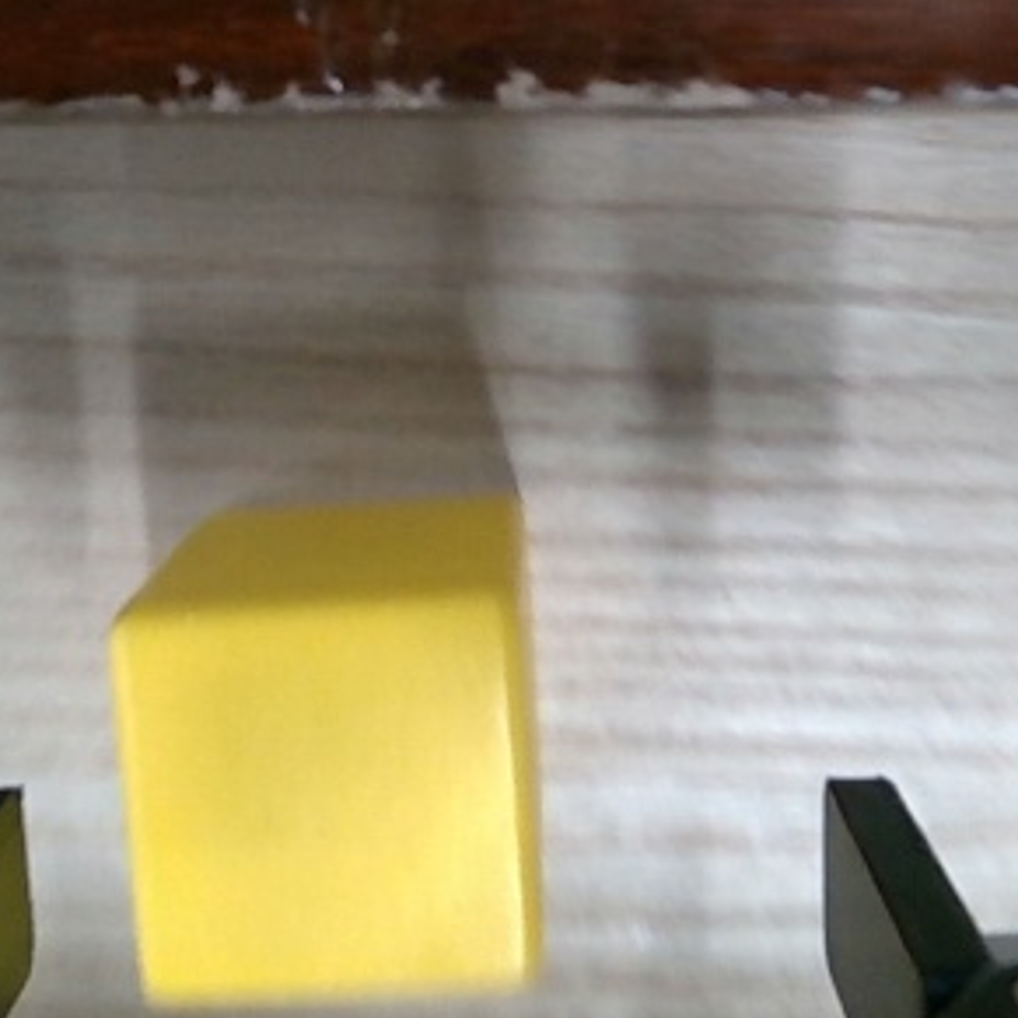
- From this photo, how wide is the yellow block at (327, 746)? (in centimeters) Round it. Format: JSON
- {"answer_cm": 4}
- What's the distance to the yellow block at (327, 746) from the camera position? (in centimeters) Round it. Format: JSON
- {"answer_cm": 14}
